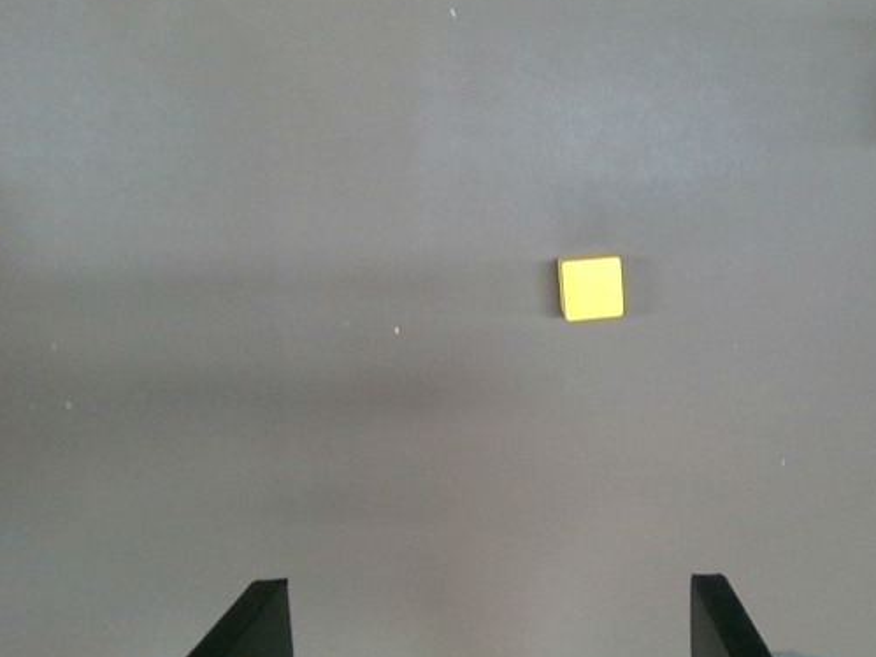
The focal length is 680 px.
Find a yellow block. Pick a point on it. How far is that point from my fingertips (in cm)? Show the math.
Where the fingertips would meet: at (491, 589), depth ≈ 16.4 cm
Yellow block: at (592, 294), depth ≈ 57.2 cm
Ahead = object depth − fingertip depth = 57.2 − 16.4 = 40.8 cm
Right of the fingertips ≈ 5.8 cm
Down from the fingertips ≈ -10.0 cm
Distance = √(ahead² + right² + down²) = √(40.8² + 5.8² + (-10.0)²) = 42.4 cm
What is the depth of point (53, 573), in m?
0.659
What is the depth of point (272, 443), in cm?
63.8
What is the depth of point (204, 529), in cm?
65.4
